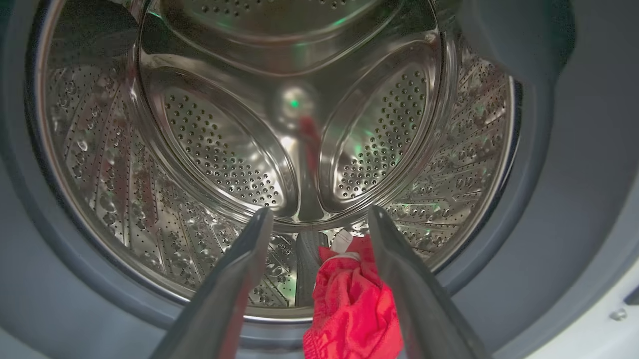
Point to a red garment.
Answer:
(352, 309)

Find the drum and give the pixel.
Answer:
[224,150]

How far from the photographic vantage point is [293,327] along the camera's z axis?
0.221m
